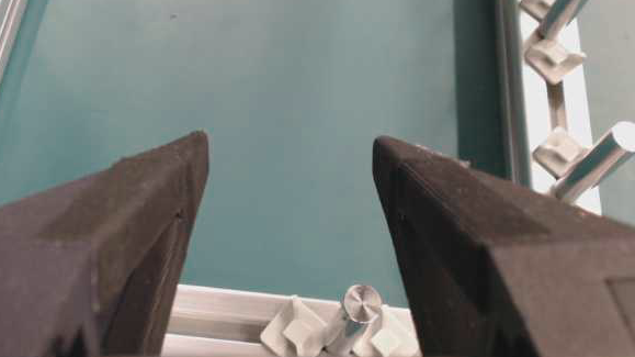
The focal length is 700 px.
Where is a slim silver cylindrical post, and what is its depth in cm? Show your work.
Pixel: (614, 148)
Endpoints: (588, 152), (607, 174)
Size in pixels = √((607 − 588)² + (174 − 152)²) = 29 px
Actual size ≈ 1.1 cm
Depth = focal length × actual size ÷ size in pixels = 700 × 1.1 ÷ 29 = 26.6 cm
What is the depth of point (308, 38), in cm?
35.8
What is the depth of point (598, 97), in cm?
35.5
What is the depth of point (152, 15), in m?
0.357
